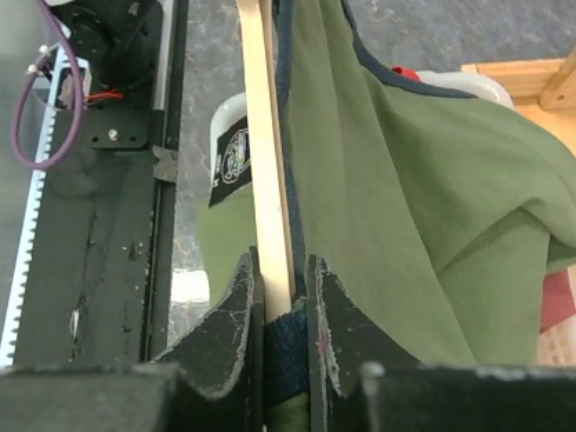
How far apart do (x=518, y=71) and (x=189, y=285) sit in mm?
393

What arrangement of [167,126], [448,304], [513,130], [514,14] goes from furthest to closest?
[514,14], [167,126], [513,130], [448,304]

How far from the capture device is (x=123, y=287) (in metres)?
0.514

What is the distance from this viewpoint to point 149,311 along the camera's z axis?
512 millimetres

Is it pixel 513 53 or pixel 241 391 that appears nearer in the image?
pixel 241 391

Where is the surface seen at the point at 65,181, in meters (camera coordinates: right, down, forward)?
(-0.227, -0.036, 0.553)

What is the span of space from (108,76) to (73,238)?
6.66 inches

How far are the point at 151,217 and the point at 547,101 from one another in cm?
43.1

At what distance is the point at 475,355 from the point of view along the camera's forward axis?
1.026ft

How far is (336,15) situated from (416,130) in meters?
0.105

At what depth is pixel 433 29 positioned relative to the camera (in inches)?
24.73

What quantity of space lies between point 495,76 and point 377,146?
0.317 m

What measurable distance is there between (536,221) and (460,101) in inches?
4.22

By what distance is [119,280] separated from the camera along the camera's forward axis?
51.6 centimetres

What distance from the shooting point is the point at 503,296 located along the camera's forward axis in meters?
0.318

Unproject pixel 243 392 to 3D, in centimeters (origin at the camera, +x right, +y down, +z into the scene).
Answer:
(-0.6, 2.4, 7.6)

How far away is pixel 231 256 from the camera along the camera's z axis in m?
0.360

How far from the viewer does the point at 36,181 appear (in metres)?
0.555

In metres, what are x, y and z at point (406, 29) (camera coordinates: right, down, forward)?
(0.141, -0.221, 0.628)

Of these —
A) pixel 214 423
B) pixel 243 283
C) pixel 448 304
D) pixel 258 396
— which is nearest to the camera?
pixel 214 423

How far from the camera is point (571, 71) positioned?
20.26 inches

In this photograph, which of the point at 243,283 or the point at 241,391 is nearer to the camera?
the point at 241,391

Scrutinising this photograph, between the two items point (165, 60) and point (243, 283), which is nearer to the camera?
point (243, 283)
